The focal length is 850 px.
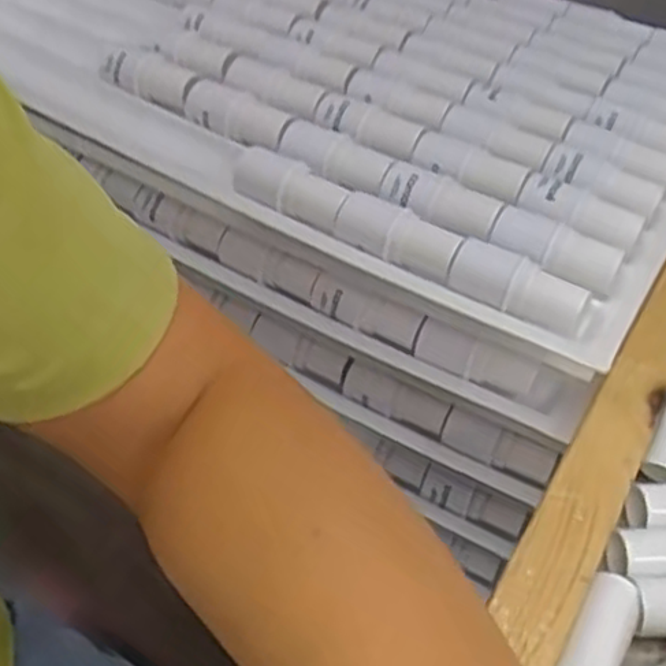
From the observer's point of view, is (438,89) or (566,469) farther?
(438,89)

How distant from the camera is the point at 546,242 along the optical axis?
37.4 cm

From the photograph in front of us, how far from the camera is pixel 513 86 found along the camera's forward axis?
1.548 feet

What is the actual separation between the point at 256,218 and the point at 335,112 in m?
0.073

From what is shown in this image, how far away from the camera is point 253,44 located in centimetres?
47.9

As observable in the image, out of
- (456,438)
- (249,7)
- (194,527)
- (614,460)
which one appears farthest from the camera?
(249,7)

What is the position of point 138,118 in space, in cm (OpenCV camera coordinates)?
(-10.3, -11.4, 44.8)

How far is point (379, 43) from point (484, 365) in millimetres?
210

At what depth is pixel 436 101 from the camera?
43.6 centimetres

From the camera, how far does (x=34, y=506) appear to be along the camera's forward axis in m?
0.716

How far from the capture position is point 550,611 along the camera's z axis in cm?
30.4

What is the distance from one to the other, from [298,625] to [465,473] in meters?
0.205

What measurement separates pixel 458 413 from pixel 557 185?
120 mm

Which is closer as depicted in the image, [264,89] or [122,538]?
[264,89]

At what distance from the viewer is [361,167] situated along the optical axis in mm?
399

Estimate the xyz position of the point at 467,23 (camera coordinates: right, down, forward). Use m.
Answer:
(0.084, -0.193, 0.519)

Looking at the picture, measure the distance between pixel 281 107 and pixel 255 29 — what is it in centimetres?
8.3

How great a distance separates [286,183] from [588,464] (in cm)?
18.4

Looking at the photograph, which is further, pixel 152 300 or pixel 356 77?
pixel 356 77

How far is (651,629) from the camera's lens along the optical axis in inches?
12.41

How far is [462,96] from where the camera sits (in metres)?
0.448

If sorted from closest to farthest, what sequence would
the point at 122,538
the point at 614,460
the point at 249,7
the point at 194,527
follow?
the point at 194,527
the point at 614,460
the point at 249,7
the point at 122,538

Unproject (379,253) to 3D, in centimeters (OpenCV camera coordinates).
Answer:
(2.1, -3.5, 37.3)
